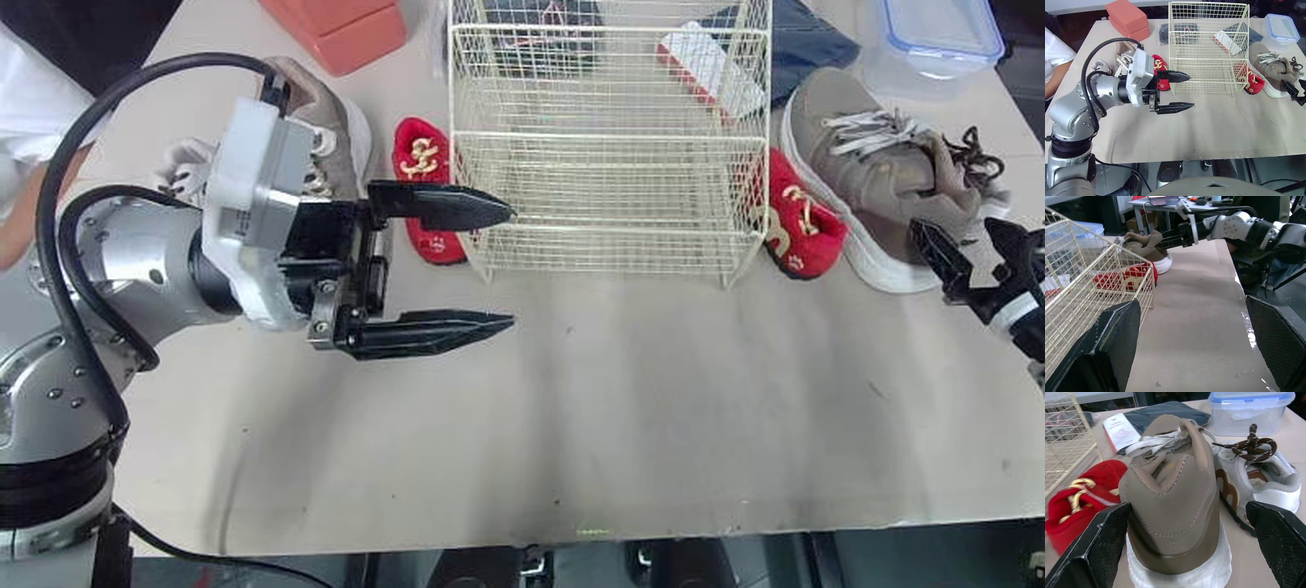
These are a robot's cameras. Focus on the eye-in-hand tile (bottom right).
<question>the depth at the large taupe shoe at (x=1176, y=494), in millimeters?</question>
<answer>around 81 mm</answer>
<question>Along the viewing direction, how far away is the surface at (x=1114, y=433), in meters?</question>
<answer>around 0.369 m</answer>
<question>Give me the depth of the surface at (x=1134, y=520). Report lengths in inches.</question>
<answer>around 3.7 in</answer>
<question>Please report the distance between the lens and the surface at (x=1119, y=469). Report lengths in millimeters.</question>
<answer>around 240 mm</answer>
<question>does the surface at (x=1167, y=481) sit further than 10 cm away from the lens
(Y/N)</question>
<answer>N</answer>
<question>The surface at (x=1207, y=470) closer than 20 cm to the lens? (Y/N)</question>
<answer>Y</answer>
